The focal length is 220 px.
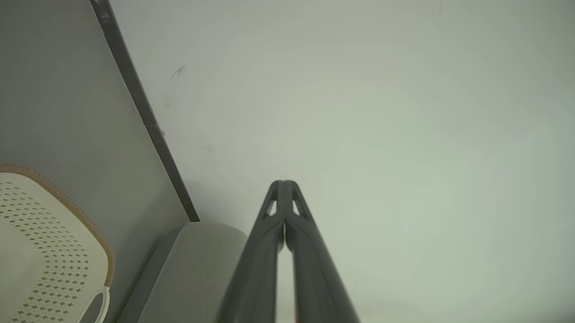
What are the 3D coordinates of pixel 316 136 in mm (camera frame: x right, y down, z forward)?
(63, -78, 471)

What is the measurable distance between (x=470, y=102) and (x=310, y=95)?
1.024 feet

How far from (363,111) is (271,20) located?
240mm

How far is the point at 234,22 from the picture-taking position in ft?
1.254

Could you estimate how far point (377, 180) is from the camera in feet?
1.691

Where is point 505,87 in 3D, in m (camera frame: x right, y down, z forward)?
(0.424, -0.167, 0.398)

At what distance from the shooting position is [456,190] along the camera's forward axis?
520 mm

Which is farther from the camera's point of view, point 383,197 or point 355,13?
point 383,197

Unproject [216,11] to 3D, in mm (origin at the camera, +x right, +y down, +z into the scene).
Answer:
(-127, -289, 377)

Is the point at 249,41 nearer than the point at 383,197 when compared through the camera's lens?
Yes

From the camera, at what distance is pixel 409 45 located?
1.216ft

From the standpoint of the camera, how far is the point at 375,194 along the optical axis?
545mm

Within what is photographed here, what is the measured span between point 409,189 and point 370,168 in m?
0.116

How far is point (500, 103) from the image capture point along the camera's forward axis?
0.410 metres

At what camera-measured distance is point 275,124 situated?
1.539 feet

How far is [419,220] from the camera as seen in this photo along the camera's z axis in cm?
57.8

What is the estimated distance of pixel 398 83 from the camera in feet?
1.321

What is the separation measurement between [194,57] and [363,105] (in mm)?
347

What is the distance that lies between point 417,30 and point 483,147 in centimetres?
29.1

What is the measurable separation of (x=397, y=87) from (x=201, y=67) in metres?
0.383

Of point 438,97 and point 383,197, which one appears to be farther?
point 383,197
